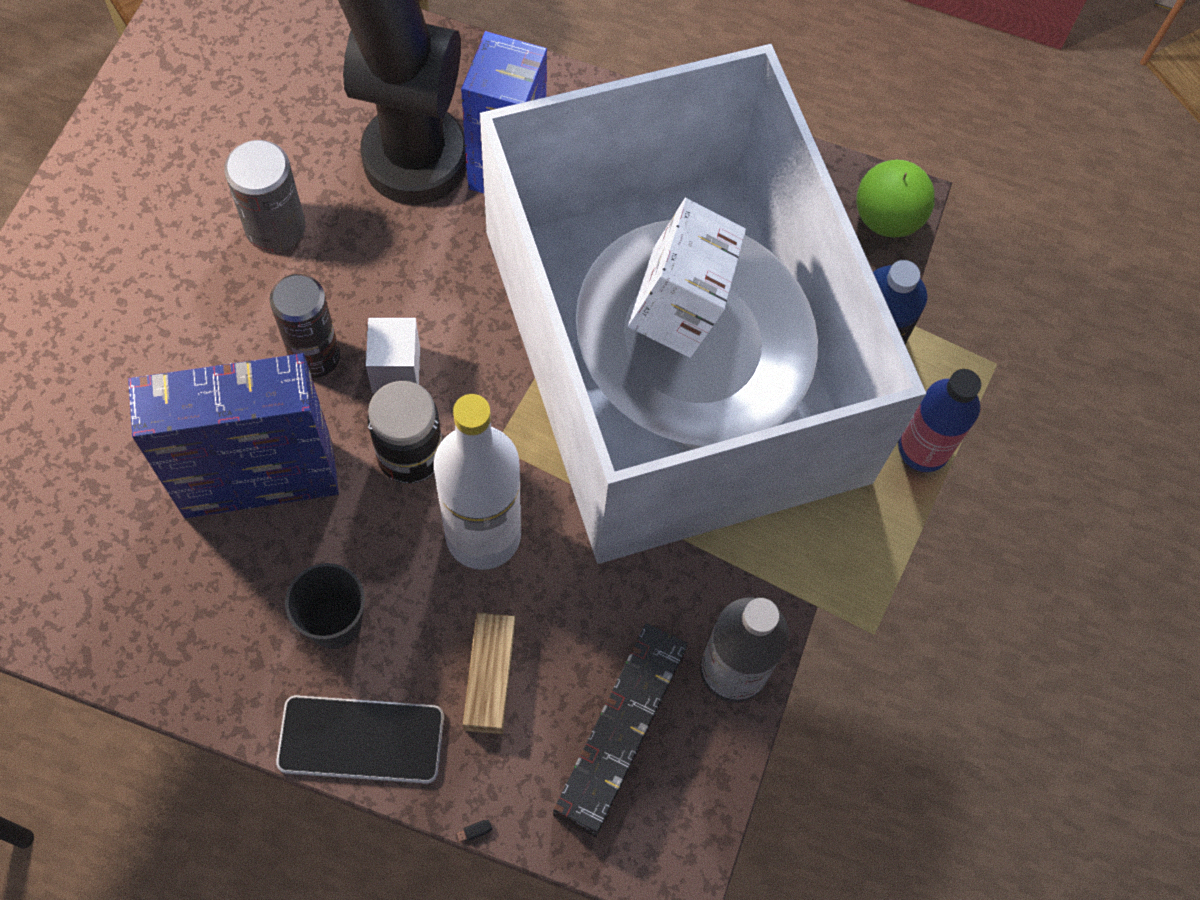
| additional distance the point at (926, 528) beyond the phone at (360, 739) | 1.02 meters. |
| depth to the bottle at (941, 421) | 1.41 meters. |
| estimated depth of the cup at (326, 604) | 1.43 meters. |
